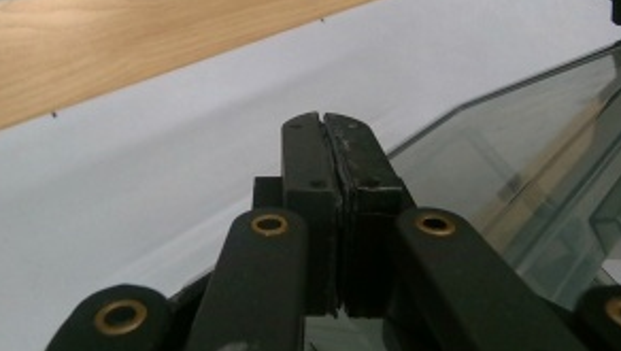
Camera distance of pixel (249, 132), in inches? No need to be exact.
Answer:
11 inches
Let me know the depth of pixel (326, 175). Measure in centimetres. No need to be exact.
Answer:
9 centimetres
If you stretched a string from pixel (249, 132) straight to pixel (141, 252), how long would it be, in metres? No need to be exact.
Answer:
0.09 metres
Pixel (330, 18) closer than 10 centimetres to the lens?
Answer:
no
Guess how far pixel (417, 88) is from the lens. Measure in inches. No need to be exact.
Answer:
14 inches
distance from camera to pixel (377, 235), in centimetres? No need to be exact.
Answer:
8 centimetres
